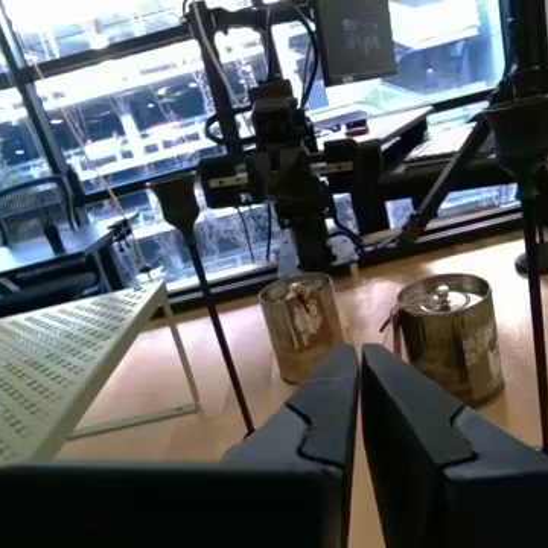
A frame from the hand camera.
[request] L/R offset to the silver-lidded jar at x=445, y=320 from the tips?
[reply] right: 9.1cm
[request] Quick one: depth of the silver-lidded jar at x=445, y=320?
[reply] 36.8cm
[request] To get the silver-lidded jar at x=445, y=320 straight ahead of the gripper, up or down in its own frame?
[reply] down
